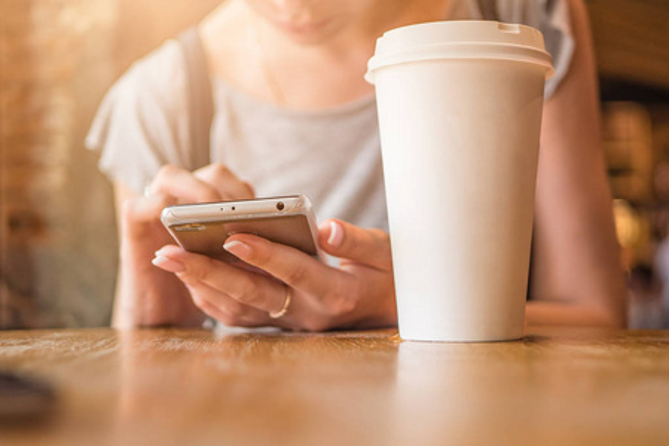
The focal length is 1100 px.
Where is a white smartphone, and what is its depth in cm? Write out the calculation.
Location: (243, 220)
Edge pixels: (162, 223), (315, 222)
Span in pixels = √((315 - 162)² + (223 - 222)²) = 153 px
Physical span ≈ 8.0 cm
Depth = focal length · physical span / span in pixels = 1100 · 8.0 / 153 = 57.5 cm
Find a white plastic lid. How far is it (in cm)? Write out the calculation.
Location: (460, 45)
Edge pixels: (376, 46), (543, 42)
Span in pixels = √((543 - 376)² + (46 - 42)²) = 167 px
Physical span ≈ 8.2 cm
Depth = focal length · physical span / span in pixels = 1100 · 8.2 / 167 = 54.0 cm
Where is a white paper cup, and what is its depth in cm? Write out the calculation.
Location: (461, 173)
Edge pixels: (461, 21), (461, 339)
Span in pixels = 339 - 21 = 318 px
Physical span ≈ 15.9 cm
Depth = focal length · physical span / span in pixels = 1100 · 15.9 / 318 = 55.0 cm
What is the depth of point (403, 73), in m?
0.549
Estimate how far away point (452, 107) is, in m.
0.541
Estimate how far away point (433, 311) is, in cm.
55.0
